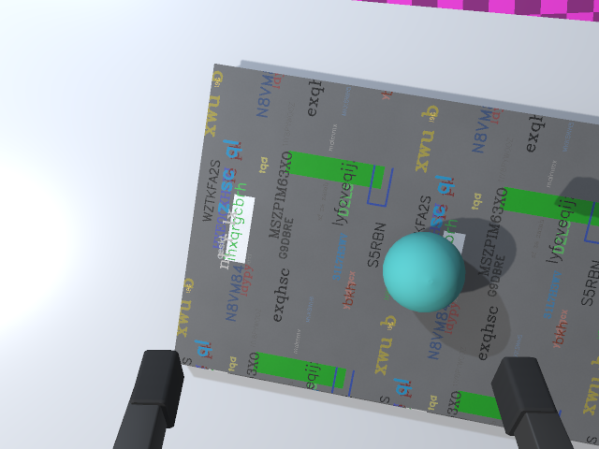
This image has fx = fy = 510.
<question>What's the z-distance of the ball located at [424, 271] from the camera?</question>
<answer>23.5 centimetres</answer>
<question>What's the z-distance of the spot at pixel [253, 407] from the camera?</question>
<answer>30.6 centimetres</answer>
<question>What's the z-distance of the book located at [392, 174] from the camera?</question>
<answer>26.9 centimetres</answer>
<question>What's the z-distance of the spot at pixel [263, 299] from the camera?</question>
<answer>28.3 centimetres</answer>
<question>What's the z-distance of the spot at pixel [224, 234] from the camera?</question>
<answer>28.0 centimetres</answer>
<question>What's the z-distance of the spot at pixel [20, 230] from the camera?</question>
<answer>30.3 centimetres</answer>
